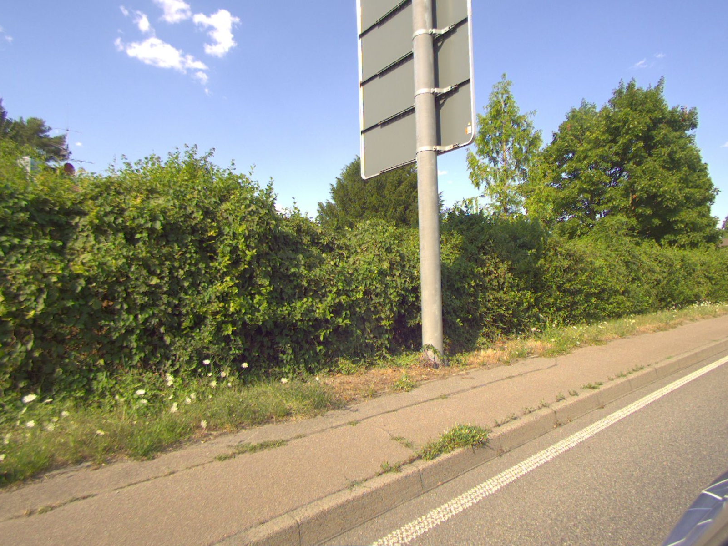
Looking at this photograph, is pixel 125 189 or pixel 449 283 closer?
pixel 125 189

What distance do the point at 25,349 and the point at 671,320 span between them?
13.3 metres

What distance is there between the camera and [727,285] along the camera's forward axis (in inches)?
719

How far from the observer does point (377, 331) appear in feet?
21.5

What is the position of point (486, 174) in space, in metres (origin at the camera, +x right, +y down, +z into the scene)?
(4.70, -3.67, 17.48)

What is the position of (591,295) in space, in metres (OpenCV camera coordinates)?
(5.65, 0.55, 11.38)

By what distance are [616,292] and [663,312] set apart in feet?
4.74

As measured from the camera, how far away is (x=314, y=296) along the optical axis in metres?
5.71

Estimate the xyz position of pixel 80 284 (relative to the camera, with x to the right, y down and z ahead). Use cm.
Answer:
(-262, 10, 412)

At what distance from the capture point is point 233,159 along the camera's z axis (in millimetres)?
5862

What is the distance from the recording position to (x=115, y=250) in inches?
174

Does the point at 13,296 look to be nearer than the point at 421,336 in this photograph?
Yes

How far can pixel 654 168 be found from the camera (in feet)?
65.4

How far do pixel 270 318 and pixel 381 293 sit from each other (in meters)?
1.87

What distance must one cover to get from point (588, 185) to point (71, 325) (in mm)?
22538

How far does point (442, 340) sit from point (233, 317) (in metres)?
3.86

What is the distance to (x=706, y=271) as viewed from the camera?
1730 cm

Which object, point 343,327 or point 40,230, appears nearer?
point 40,230

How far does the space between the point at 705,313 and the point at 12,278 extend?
650 inches

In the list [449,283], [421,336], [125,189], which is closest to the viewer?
[125,189]

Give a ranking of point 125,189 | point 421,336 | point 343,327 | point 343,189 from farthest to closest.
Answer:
point 343,189
point 421,336
point 343,327
point 125,189

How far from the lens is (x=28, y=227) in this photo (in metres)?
4.14

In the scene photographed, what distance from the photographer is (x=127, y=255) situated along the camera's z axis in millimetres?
4408
